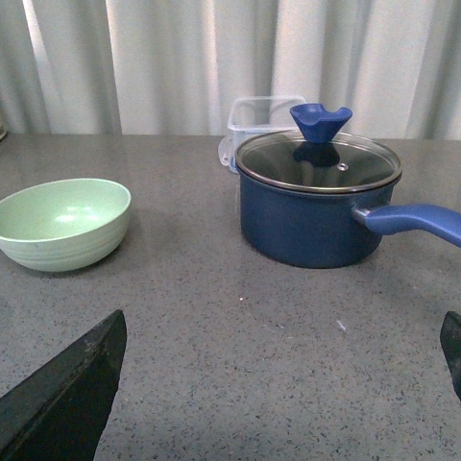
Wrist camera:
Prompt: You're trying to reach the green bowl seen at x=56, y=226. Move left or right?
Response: Looks like left.

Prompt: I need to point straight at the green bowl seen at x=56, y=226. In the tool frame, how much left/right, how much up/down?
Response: Move the gripper 0.223 m to the left and 0.137 m down.

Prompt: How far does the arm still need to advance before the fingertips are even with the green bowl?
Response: That'd be 0.301 m.

